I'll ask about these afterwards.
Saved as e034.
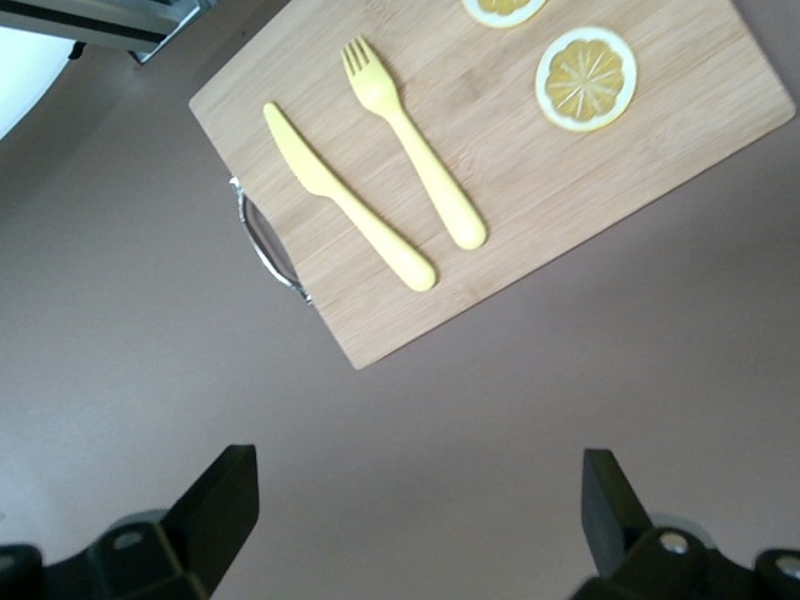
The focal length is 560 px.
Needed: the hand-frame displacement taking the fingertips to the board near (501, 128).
right by 3.8 centimeters / up by 11.9 centimeters / forward by 19.9 centimeters
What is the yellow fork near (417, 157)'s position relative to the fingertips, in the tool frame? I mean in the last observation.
left by 1.6 centimeters / up by 10.2 centimeters / forward by 21.3 centimeters
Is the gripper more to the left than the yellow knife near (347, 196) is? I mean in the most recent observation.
no
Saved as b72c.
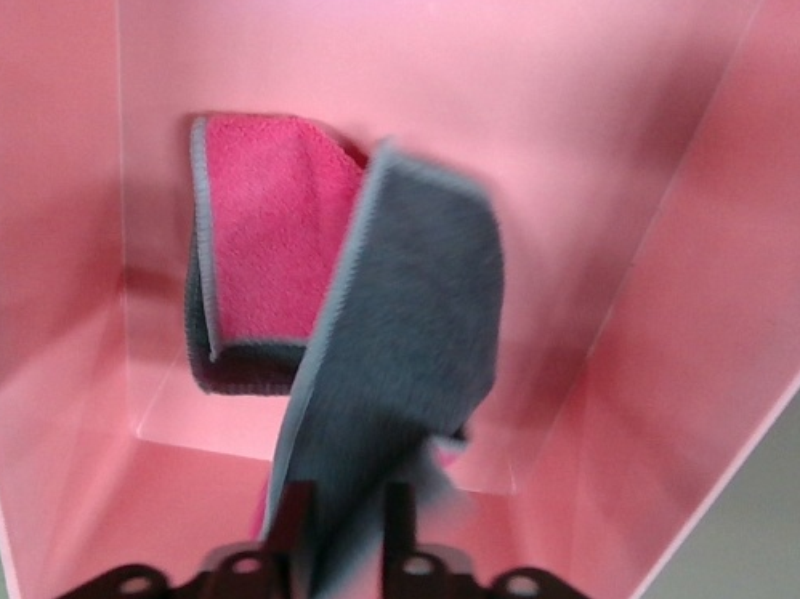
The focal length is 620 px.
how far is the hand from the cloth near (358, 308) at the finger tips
6.1 centimeters
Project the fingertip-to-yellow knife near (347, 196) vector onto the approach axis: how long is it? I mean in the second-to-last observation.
23.0 centimeters
